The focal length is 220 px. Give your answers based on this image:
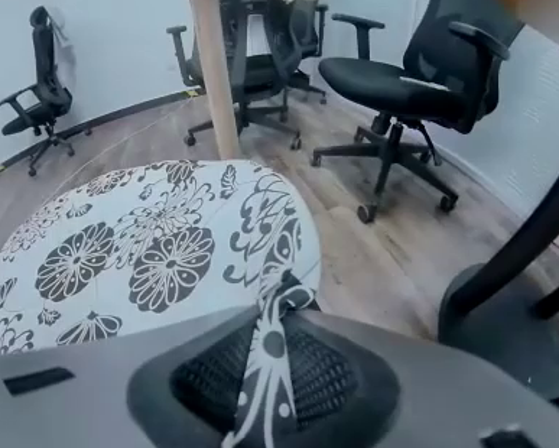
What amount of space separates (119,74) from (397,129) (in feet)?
7.32

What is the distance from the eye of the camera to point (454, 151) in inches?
40.02

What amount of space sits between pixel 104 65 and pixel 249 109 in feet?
5.13

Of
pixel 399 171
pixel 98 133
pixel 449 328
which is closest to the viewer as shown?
pixel 449 328

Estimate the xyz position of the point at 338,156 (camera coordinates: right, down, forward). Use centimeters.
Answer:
(30.5, -34.0, 106.0)

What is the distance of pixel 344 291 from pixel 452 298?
307mm

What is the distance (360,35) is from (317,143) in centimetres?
58.8

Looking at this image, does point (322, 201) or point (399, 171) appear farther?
point (399, 171)

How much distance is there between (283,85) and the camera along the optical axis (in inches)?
33.60

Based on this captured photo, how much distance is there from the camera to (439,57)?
62.7 cm

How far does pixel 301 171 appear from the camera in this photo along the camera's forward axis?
0.99 metres

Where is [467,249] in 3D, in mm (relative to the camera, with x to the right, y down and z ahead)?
(701, 108, 676)

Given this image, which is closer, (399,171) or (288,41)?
(288,41)

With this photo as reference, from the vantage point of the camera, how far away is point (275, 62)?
73.8 cm

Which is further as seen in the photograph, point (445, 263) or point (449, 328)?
point (445, 263)

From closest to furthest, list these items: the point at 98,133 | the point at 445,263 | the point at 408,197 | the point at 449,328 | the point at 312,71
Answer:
the point at 449,328 → the point at 445,263 → the point at 408,197 → the point at 98,133 → the point at 312,71

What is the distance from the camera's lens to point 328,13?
52.43 inches

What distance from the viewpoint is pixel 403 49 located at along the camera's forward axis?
974 millimetres

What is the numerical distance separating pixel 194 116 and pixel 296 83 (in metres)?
0.89

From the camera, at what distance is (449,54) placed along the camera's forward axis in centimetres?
58.2

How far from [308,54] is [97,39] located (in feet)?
5.83

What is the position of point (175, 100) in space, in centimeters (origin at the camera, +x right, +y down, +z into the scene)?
(-102.3, -119.8, 180.8)

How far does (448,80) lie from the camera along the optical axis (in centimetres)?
65.1
